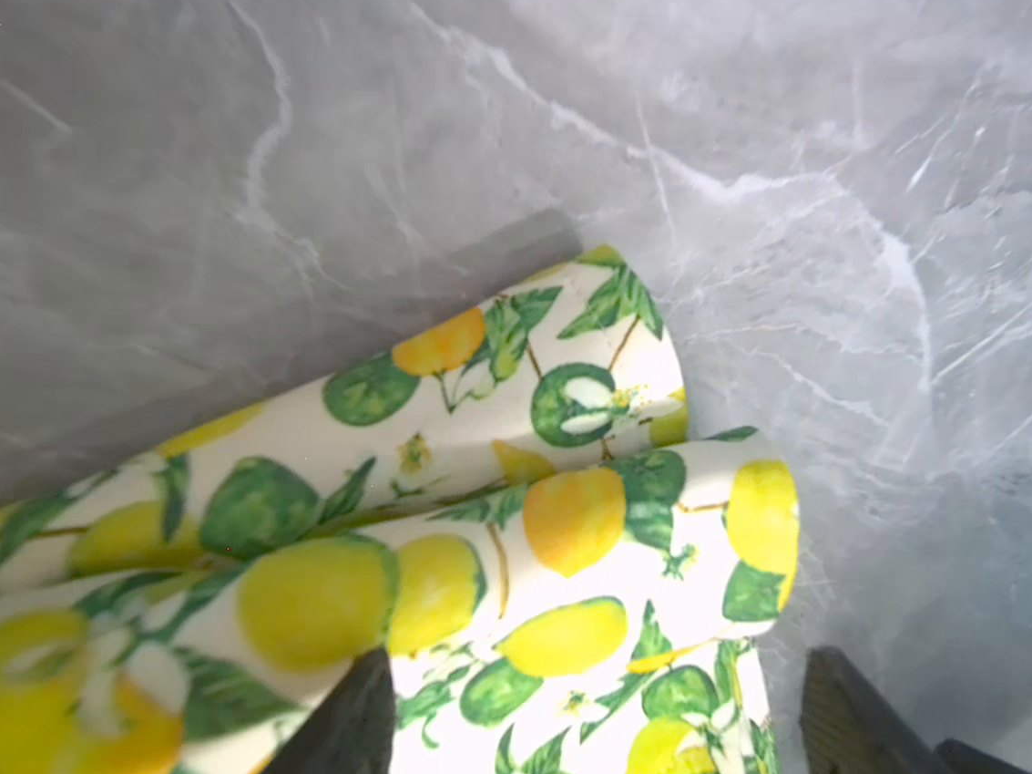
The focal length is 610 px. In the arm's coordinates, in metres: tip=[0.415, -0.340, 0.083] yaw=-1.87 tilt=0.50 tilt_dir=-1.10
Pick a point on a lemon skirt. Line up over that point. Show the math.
Lemon skirt: at (21, 716)
Spot straight below the gripper: (554, 610)
Gap right in the image: about -0.079 m
Gap up in the image: about 0.001 m
Image right, in the arm's axes = (cos(yaw), sin(yaw)) = (cos(-1.87), sin(-1.87)) = (-0.295, -0.956)
Image up, in the arm's axes = (-sin(yaw), cos(yaw)) = (0.956, -0.295)
Move = gap right * image right + gap up * image up = -0.079 * (-0.295, -0.956) + 0.001 * (0.956, -0.295) = (0.024, 0.075) m
Goal = tip + move = (0.415, -0.340) + (0.024, 0.075) = (0.439, -0.265) m
Length of the move = sqrt(0.024^2 + 0.075^2) = 0.079 m
Lined up already (within 0.02 m)? 0.079 >= 0.02, so no
